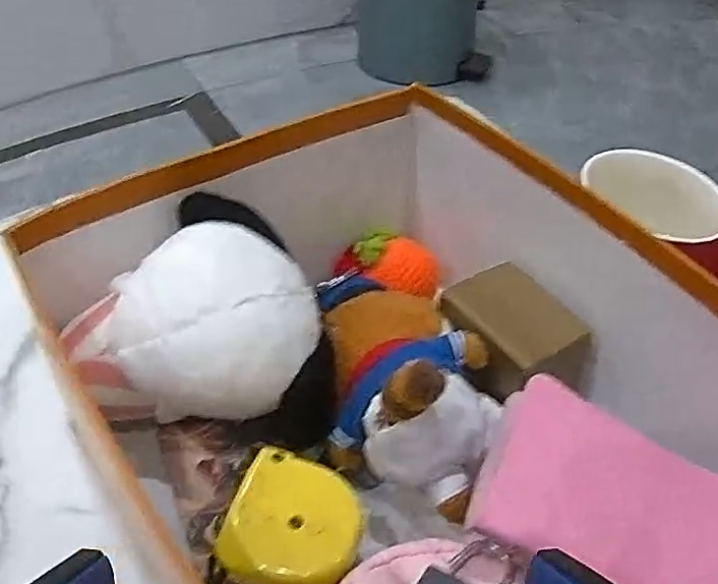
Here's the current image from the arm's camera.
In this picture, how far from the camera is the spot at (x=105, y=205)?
26.6 cm
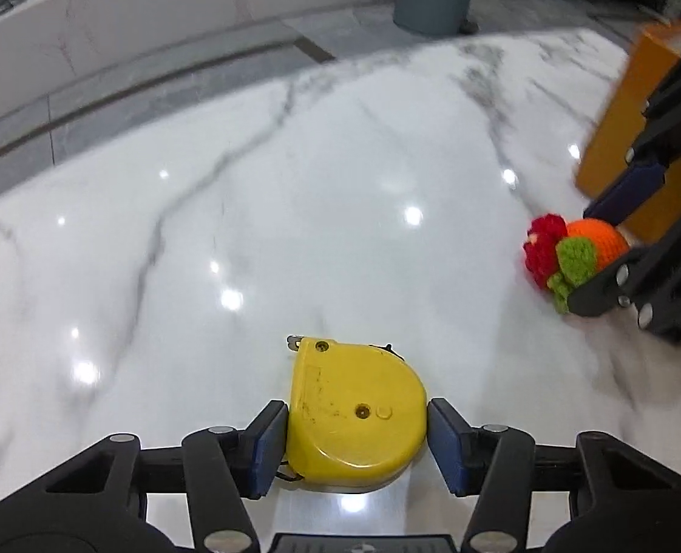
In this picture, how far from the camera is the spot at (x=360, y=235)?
23.8 cm
